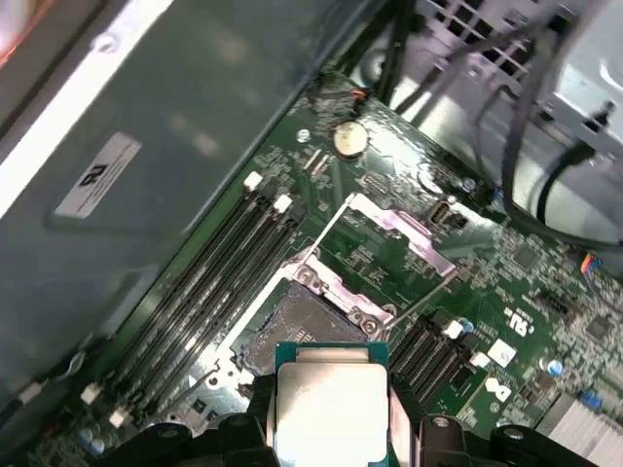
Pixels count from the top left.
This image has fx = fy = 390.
[INFO] pixel (357, 422) camera depth: 5.9 in
[INFO] farther from camera (pixel (301, 399) vs pixel (403, 373)): pixel (403, 373)
[INFO] pixel (236, 446) camera range: 3.7 in
[INFO] deeper object, pixel (344, 17) vs pixel (207, 112): pixel (344, 17)
